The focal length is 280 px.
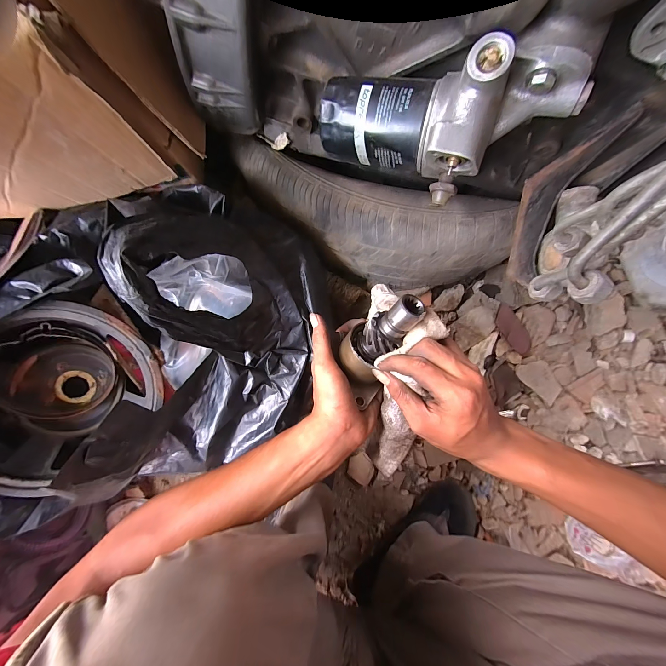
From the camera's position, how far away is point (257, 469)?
0.272 m

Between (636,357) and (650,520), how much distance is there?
54.2 cm

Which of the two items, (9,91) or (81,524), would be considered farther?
(81,524)

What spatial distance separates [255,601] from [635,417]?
752 mm

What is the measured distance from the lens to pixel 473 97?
9.30 inches

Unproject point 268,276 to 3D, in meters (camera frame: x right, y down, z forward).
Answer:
(-0.087, -0.077, 0.383)

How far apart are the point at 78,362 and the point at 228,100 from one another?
0.371m

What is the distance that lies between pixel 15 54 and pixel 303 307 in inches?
12.88

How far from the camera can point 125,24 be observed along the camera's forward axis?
27.2cm

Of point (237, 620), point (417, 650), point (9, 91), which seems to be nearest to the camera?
point (237, 620)

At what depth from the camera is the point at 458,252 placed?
1.436 ft

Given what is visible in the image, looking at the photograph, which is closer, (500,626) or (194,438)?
(500,626)

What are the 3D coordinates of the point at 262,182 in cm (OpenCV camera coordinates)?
(-10.9, -23.3, 44.1)

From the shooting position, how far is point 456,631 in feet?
0.966

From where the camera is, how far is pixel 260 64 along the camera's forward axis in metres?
0.311

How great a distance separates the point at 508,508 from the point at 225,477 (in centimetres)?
54.3

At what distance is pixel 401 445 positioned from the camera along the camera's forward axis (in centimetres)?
31.2

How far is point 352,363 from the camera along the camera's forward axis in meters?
0.303

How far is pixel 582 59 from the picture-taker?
0.736 feet

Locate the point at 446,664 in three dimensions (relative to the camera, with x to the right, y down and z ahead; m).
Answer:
(0.112, 0.327, 0.280)

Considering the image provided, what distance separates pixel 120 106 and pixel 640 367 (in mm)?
941

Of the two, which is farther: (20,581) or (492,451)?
(20,581)

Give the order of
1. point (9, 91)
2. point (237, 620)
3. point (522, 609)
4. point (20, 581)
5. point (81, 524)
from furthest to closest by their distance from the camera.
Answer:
point (81, 524) > point (20, 581) > point (522, 609) > point (9, 91) > point (237, 620)
